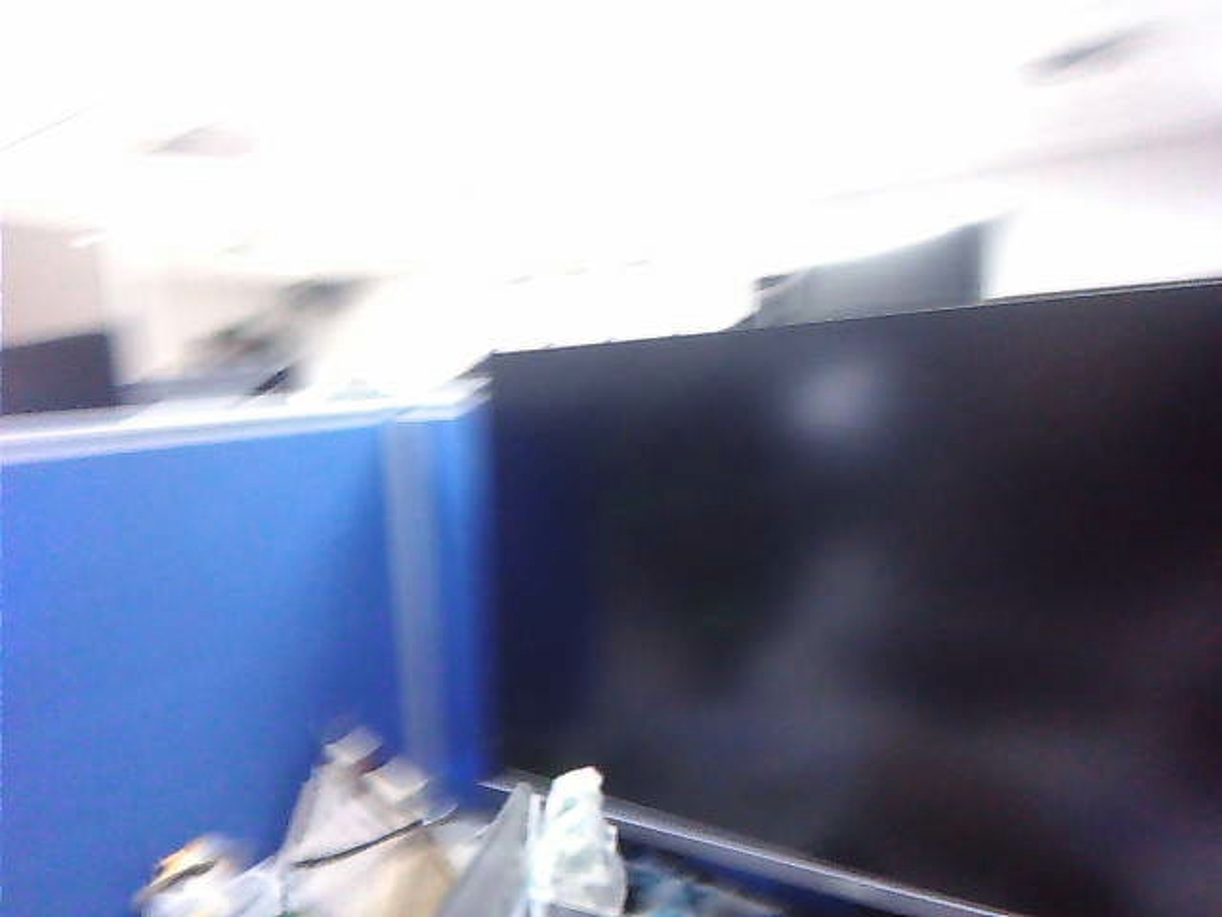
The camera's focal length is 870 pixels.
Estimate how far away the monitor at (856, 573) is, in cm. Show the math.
Real span: about 33.6 cm
Endpoints: (856, 321), (856, 866)
Span in pixels = 866 - 321 = 545 px
Distance from the camera = focal length * real span / span in pixels = 870 * 33.6 / 545 = 53.6 cm
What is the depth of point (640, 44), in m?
2.982
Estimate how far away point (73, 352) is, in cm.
109.6
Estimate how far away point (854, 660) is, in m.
0.523
